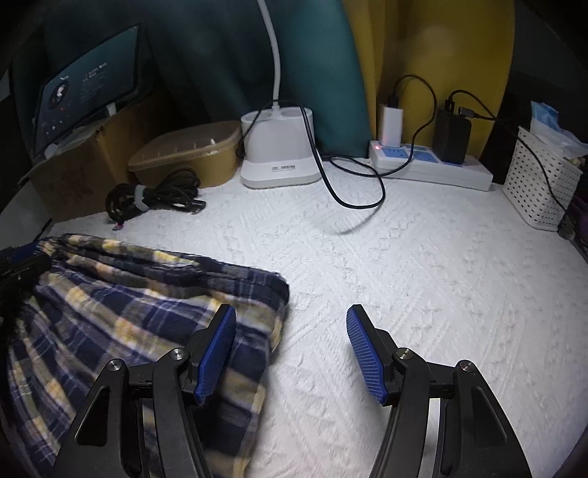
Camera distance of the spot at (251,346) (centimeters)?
11.3 centimeters
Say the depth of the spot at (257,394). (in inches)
3.9 inches
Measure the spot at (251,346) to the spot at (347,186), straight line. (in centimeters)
20.3 centimeters
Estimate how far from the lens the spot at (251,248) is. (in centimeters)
19.6 centimeters
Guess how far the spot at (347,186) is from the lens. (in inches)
9.8 inches
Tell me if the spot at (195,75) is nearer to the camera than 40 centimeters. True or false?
true
